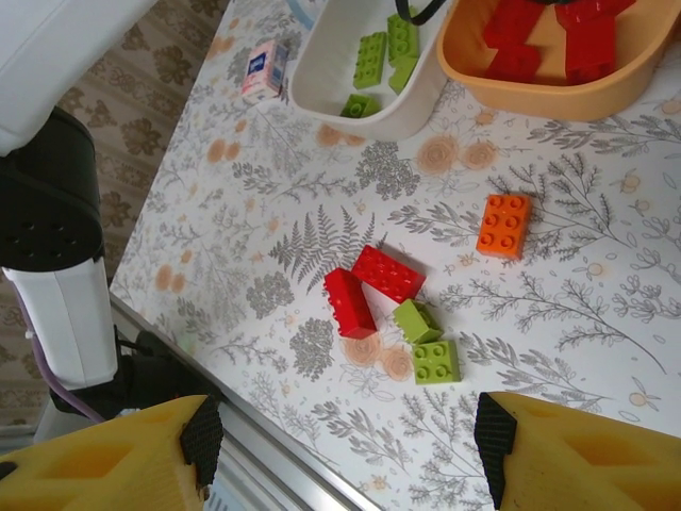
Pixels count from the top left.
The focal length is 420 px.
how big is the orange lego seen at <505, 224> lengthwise Around 1.9 inches
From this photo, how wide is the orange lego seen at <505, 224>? Around 1.3 inches
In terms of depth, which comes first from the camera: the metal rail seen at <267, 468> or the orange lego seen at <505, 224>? The orange lego
